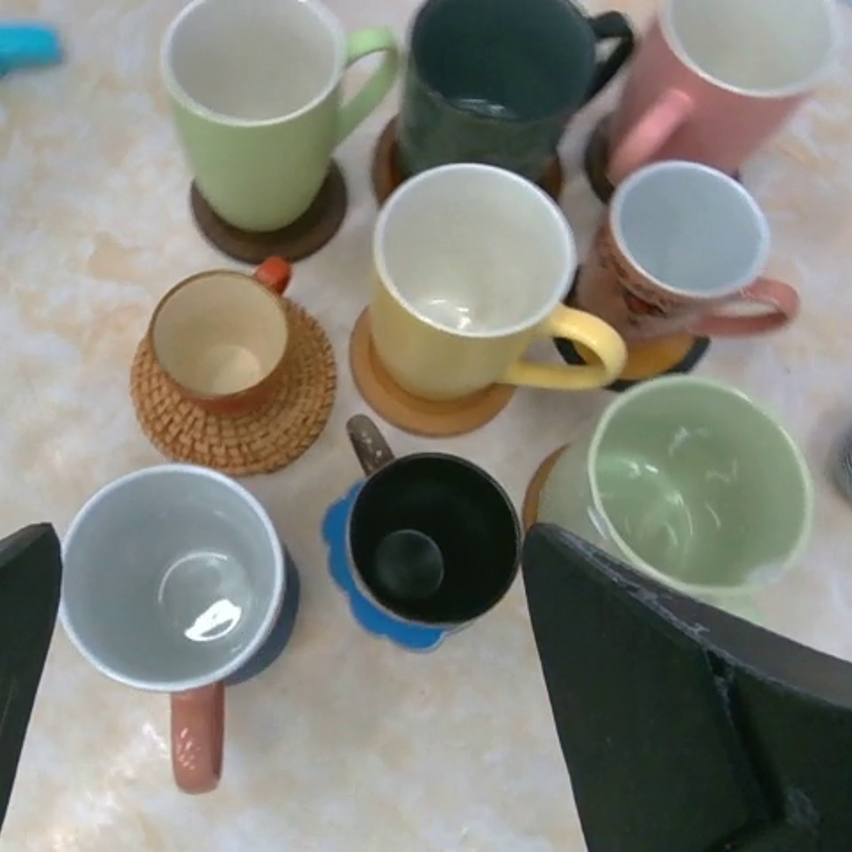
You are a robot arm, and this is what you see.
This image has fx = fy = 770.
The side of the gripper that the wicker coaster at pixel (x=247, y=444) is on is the left.
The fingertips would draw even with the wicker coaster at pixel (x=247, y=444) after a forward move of 16.8 cm.
